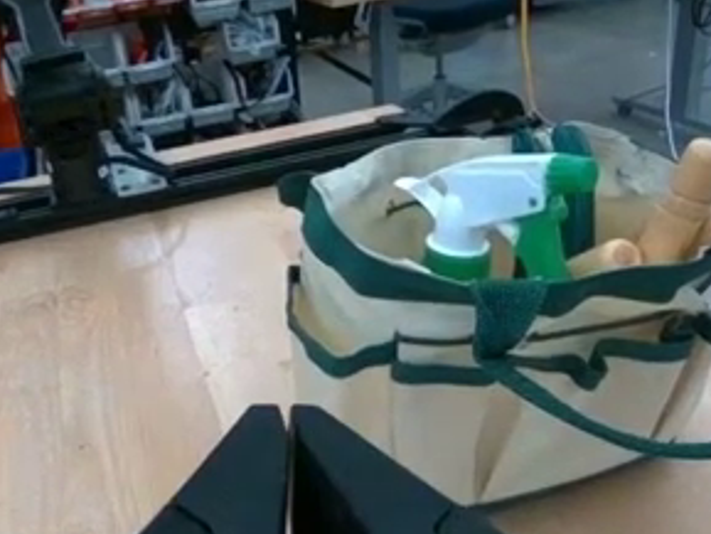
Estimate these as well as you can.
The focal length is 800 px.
> Which of these two is further from the camera: the spot at [6, 454], the spot at [227, 483]?
the spot at [6, 454]
> Checking: how far is the spot at [355, 456] from my camera right now?
about 0.086 m
> Which one is more in the foreground, the spot at [461, 267] or the spot at [126, 40]?
the spot at [461, 267]
> between the spot at [205, 404] and the spot at [212, 284] which is further from camera
the spot at [212, 284]
